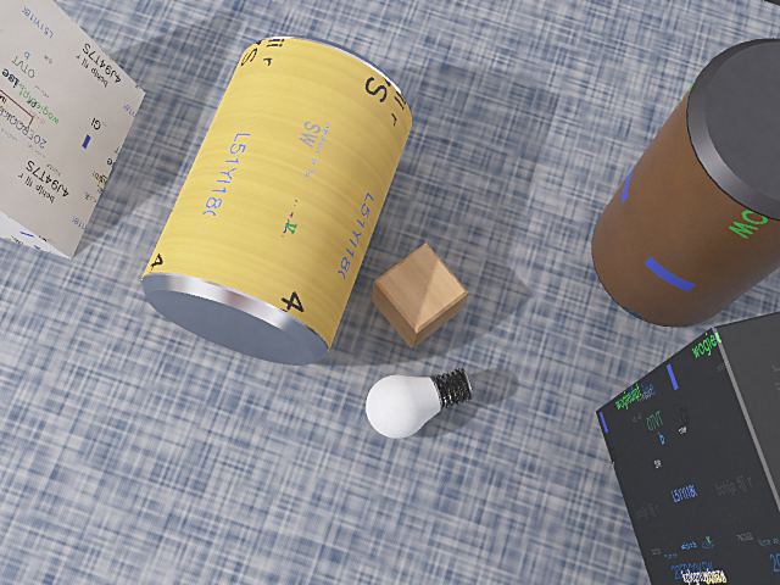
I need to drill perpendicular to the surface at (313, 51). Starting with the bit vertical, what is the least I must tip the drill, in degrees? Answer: ~6°
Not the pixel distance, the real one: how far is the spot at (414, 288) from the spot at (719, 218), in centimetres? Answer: ~12 cm
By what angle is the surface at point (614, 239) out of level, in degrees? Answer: ~90°
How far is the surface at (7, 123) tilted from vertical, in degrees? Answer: ~27°
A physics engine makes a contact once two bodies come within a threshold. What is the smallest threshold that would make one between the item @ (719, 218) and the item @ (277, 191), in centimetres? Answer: ~9 cm
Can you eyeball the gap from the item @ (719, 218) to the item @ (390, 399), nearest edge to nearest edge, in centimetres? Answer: ~7 cm
